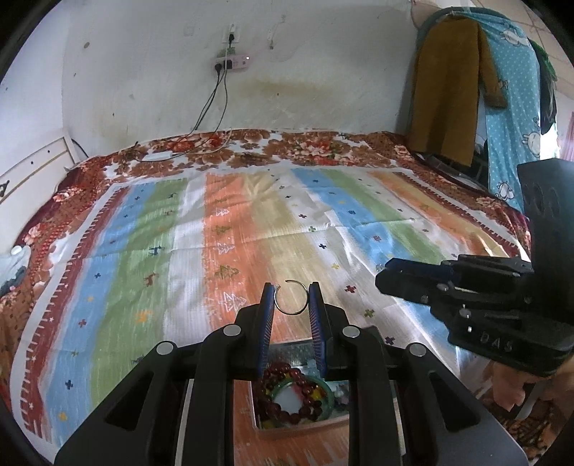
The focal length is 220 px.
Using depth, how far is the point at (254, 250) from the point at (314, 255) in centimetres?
Between the point at (254, 250) and the point at (314, 255), the distance is 11.5 centimeters.
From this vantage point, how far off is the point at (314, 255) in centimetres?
The point at (314, 255) appears at a camera distance of 42.3 centimeters.
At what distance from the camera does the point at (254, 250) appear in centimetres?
From the lens, the point at (254, 250) is about 42.4 centimeters away.
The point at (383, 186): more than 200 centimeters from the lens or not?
no
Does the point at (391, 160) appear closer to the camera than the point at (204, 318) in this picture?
no
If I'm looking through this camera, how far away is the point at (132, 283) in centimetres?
Relative to the camera, the point at (132, 283) sits at a depth of 31.1 centimeters.
